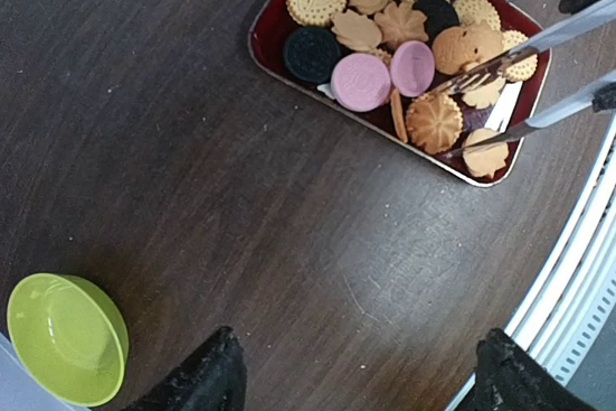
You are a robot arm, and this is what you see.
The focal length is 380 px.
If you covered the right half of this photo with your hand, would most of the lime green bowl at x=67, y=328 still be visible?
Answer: yes
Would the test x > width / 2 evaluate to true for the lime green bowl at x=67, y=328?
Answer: no
